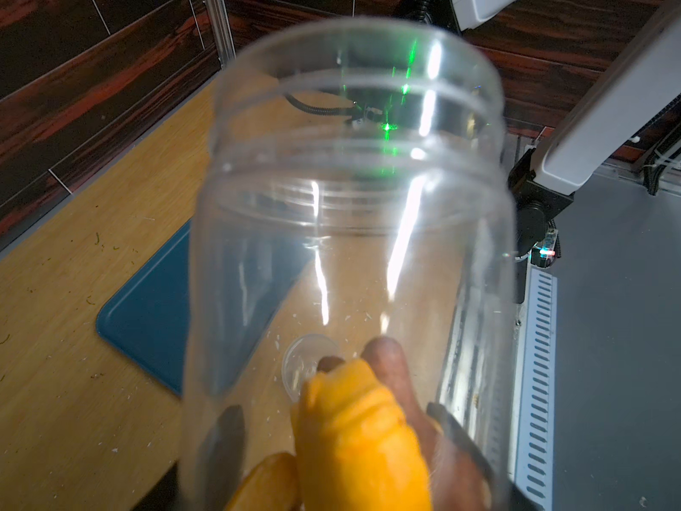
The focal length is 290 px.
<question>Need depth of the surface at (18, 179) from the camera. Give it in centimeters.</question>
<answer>It's roughly 44.1 cm from the lens.</answer>
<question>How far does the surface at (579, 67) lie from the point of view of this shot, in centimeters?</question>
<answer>The surface at (579, 67) sits about 54.9 cm away.</answer>
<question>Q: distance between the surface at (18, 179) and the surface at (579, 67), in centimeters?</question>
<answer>99.0 cm</answer>
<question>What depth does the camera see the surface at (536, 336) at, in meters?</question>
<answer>I'd estimate 0.424 m.</answer>
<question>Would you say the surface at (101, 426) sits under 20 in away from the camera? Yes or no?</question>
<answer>yes</answer>
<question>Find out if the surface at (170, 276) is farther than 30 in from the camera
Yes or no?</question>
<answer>no</answer>
